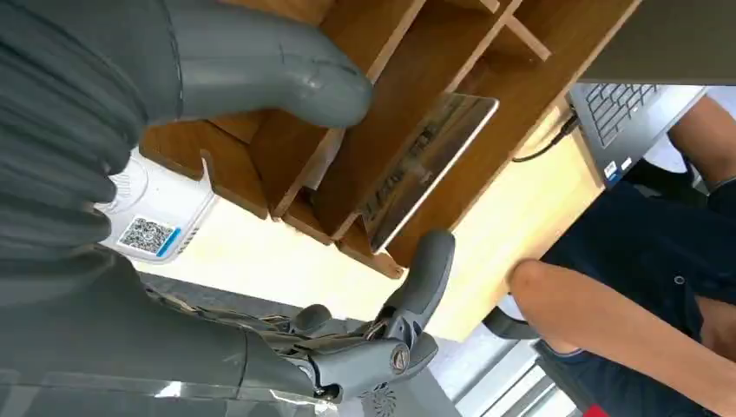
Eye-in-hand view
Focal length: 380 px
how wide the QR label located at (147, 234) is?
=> 2.1 centimetres
